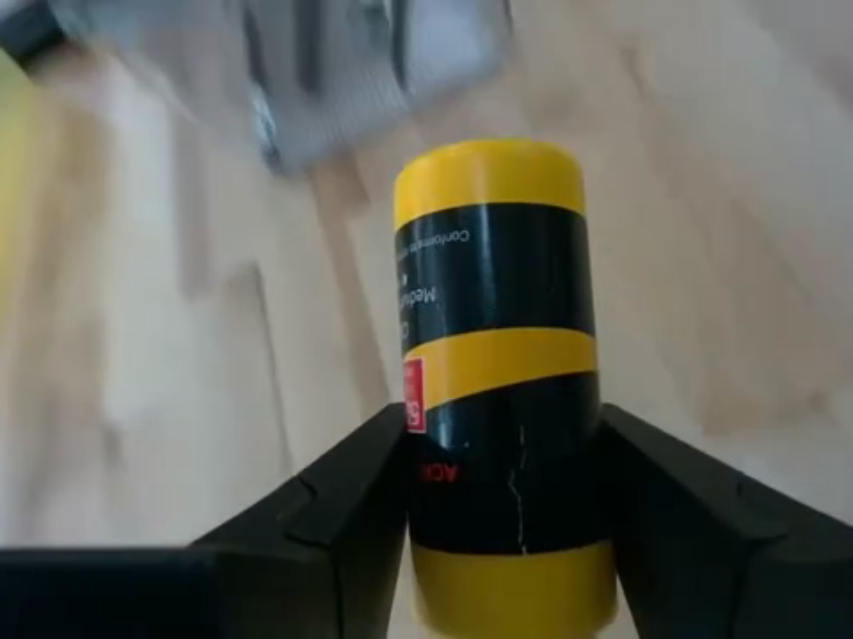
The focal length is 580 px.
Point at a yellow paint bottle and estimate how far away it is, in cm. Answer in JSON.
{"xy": [510, 547], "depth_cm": 7.9}
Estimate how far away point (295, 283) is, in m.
0.24
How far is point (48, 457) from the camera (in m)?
0.25
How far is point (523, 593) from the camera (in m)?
0.08
